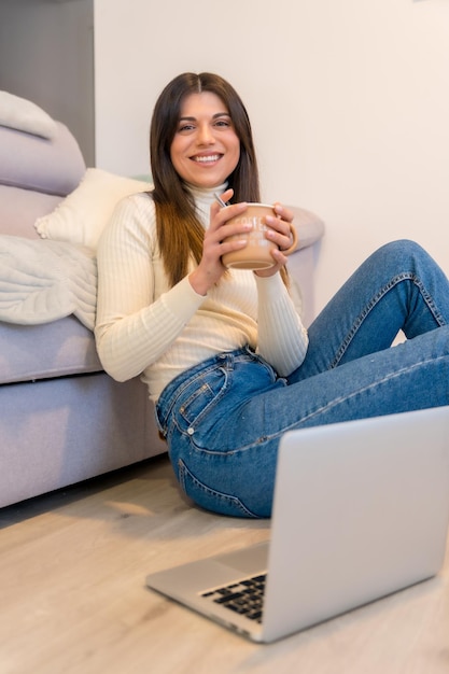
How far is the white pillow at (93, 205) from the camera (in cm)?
172.2
